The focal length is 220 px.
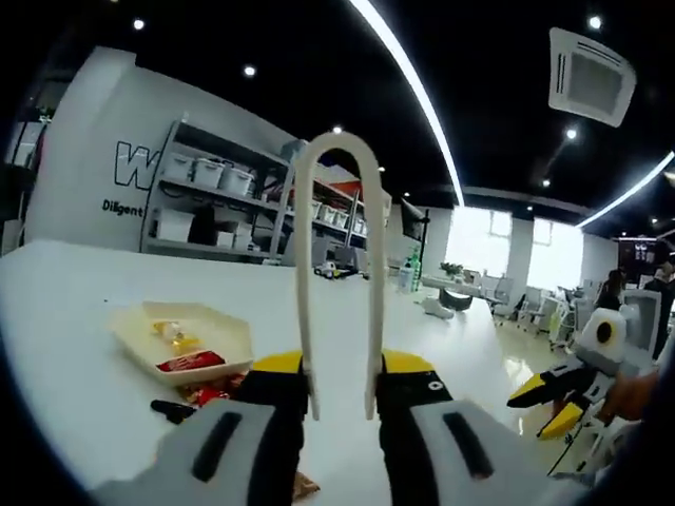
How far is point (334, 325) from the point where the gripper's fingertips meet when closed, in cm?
38.6

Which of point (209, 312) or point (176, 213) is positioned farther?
point (176, 213)

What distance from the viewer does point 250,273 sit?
0.892m

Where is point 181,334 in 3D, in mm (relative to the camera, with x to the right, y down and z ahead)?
(-213, 109, 226)

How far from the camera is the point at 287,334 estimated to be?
1.257 feet

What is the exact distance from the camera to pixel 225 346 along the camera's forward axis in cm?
26.7

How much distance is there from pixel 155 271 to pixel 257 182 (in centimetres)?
258.5

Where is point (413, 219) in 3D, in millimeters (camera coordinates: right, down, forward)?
(702, -325, 2066)

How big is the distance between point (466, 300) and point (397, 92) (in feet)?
8.270

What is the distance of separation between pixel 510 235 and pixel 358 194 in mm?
4076

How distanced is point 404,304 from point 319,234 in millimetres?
3246

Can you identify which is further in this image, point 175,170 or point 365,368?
point 175,170

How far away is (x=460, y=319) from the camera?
70.7 cm

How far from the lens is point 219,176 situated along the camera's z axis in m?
1.775

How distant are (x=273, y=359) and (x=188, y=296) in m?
0.460

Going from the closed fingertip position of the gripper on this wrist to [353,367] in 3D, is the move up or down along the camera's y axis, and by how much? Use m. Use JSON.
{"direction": "down", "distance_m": 0.125}

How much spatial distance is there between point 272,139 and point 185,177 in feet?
5.377

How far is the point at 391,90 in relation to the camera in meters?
2.111

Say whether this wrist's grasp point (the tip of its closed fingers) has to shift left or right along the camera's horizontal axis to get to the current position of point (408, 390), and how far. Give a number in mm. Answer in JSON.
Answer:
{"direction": "right", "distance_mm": 27}

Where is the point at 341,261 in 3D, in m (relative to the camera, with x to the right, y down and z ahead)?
(-0.007, 0.138, 3.528)

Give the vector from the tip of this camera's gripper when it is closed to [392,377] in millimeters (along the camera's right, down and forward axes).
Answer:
(23, -1, -48)

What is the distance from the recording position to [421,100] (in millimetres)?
1748

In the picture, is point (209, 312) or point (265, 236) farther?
point (265, 236)

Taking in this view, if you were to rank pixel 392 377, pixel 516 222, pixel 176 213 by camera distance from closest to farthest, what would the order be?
pixel 392 377
pixel 176 213
pixel 516 222

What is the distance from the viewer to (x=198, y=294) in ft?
1.487

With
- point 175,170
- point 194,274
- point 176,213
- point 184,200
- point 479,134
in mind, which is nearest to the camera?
point 194,274

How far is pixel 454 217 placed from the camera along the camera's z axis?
534.0 cm
